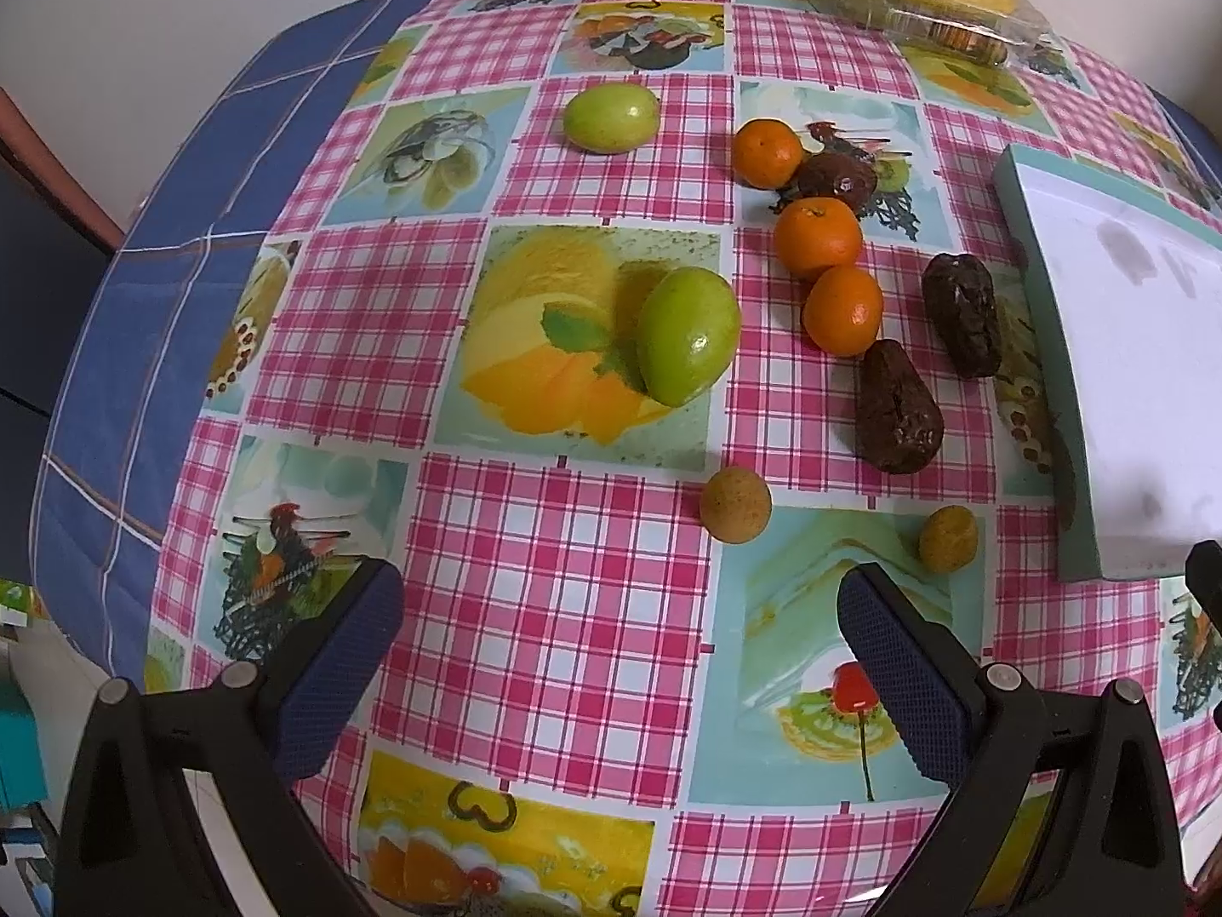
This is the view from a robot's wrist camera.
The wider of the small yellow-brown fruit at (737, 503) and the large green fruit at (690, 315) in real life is the large green fruit.
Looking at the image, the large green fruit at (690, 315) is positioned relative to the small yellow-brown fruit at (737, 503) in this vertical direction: up.
